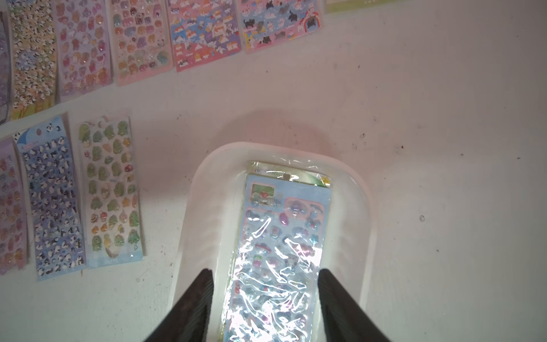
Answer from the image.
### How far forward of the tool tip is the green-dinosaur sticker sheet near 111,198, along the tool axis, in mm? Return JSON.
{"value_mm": 165}

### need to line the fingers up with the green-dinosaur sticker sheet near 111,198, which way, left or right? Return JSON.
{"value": "left"}

